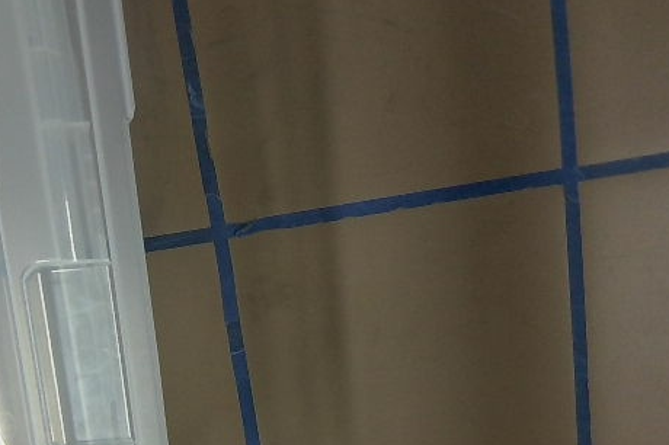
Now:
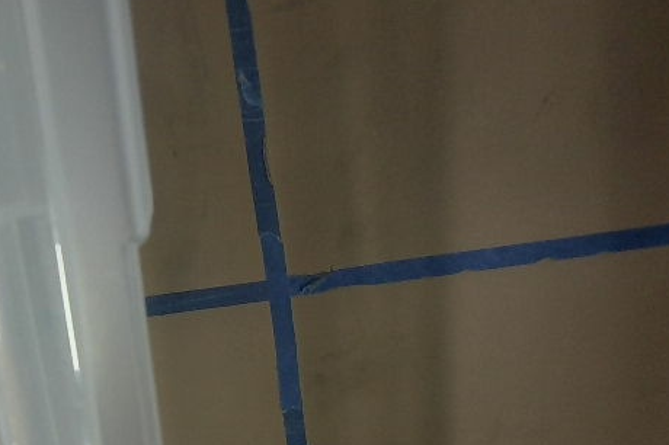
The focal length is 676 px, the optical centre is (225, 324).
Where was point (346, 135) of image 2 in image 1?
[261, 127]
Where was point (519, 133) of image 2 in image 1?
[374, 123]
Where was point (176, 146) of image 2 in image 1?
[147, 135]
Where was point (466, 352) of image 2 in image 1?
[351, 276]
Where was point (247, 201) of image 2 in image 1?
[196, 172]
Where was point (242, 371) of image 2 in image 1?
[196, 293]
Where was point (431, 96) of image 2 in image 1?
[315, 100]
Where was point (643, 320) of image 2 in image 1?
[469, 250]
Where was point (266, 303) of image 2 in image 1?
[212, 243]
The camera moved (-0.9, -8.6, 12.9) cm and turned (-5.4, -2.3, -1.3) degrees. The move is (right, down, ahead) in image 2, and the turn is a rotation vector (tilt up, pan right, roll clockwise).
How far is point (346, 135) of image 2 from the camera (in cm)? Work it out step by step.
In image 1: (261, 127)
Lens distortion: small
Without the rotation = (261, 127) rotated by (5.4, 2.3, 1.3) degrees = (295, 56)
Shift in y = 56 - 135 = -79 px
Pixels from centre = 56 - 324 = -268 px
Depth = (focal length * move down - pixels from centre * move ahead) / shift = (676 * (-8.6) - (-268) * 12.9) / (-79) = (-5813.6 - (-3457.2)) / (-79) = -2356.4 / (-79) = 29.8 cm
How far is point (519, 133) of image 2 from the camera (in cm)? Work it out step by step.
In image 1: (374, 123)
Lens distortion: small
Without the rotation = (374, 123) rotated by (5.4, 2.3, 1.3) degrees = (414, 53)
Shift in x = 414 - 519 = -105 px
Pixels from centre = 414 - 225 = 189 px
Depth = (focal length * move right - pixels from centre * move ahead) / shift = (676 * (-0.9) - 189 * 12.9) / (-105) = (-608.4 - 2438.1) / (-105) = -3046.5 / (-105) = 29.0 cm
